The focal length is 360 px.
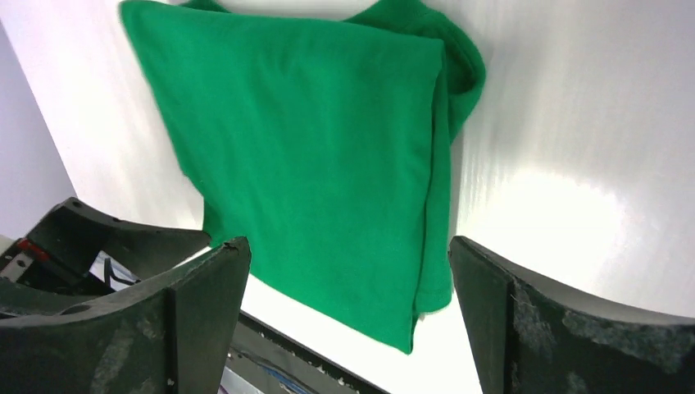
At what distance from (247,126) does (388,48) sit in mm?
129

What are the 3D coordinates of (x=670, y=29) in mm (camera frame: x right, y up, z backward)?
(115, 60, -127)

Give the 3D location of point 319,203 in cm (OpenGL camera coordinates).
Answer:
(-2.3, -0.5, -24.5)

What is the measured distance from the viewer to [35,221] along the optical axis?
617 mm

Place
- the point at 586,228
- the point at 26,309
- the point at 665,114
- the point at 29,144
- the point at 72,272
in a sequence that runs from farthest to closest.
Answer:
1. the point at 29,144
2. the point at 72,272
3. the point at 26,309
4. the point at 586,228
5. the point at 665,114

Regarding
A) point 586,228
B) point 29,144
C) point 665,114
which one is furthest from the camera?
point 29,144

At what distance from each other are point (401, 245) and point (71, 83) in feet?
1.556

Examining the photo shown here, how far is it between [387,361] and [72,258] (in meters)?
0.270

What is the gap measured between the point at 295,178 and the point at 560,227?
0.165 meters

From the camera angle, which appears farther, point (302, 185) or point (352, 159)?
point (302, 185)

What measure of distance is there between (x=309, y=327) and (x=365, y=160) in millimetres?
213

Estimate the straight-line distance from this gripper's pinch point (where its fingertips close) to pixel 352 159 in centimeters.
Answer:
7.4

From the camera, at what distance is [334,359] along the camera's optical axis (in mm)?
348

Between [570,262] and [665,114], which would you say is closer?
[665,114]

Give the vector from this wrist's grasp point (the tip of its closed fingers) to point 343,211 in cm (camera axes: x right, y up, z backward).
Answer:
(-0.5, 0.9, -8.5)

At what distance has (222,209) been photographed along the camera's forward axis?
1.079 ft

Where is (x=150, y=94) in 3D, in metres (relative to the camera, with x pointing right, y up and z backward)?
(-0.196, 0.098, -0.339)

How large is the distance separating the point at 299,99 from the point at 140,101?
9.20 inches

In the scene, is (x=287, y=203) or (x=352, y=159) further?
(x=287, y=203)

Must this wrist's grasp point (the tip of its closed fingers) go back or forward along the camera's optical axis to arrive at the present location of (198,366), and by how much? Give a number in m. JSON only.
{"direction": "back", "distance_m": 0.050}

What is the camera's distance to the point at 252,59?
0.731 ft

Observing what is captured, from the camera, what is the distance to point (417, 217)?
0.201 metres

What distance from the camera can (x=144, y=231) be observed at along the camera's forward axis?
0.311 meters

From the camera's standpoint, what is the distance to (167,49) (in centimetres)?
26.6

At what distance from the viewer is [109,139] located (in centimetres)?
44.0

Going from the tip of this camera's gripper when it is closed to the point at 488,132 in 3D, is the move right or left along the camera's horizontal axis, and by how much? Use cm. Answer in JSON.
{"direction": "right", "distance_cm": 6.9}

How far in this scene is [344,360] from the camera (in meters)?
0.339
